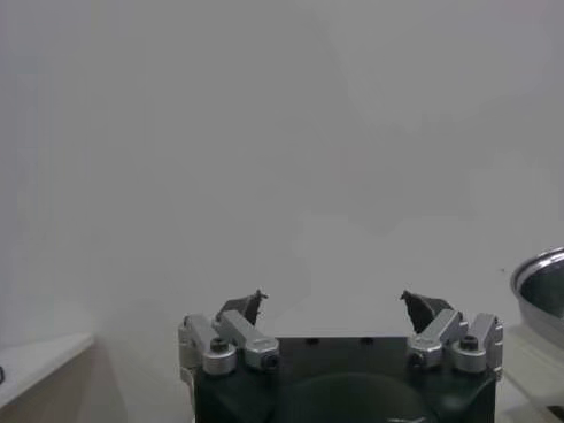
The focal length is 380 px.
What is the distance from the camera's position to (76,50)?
25.33 inches

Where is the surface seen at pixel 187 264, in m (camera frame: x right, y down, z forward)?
(-0.159, 0.091, 0.660)

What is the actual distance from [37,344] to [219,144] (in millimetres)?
471

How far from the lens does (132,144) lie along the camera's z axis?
649mm

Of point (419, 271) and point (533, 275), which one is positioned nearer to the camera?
point (533, 275)

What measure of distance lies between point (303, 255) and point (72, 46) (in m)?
0.511

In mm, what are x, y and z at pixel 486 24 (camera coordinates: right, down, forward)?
(326, -298, 575)

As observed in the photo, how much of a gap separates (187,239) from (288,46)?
0.358 metres

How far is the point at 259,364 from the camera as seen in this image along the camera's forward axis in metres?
0.150

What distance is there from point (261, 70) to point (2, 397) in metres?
0.571

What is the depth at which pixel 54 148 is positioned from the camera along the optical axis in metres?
0.664

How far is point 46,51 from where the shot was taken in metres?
0.649

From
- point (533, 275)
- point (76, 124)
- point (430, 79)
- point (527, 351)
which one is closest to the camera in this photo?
point (527, 351)

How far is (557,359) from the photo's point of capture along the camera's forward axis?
0.232m

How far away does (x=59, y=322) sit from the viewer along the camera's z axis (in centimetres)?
69.4

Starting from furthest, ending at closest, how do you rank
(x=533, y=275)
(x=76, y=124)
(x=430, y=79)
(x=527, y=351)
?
(x=76, y=124) → (x=430, y=79) → (x=533, y=275) → (x=527, y=351)

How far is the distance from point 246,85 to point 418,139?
0.964 feet

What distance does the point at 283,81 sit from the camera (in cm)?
61.2

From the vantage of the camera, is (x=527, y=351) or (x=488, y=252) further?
(x=488, y=252)

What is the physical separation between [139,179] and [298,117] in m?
0.285

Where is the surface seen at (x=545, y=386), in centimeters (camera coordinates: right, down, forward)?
(16.1, 10.7, 21.7)

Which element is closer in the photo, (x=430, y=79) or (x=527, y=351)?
(x=527, y=351)

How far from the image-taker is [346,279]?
0.636 metres
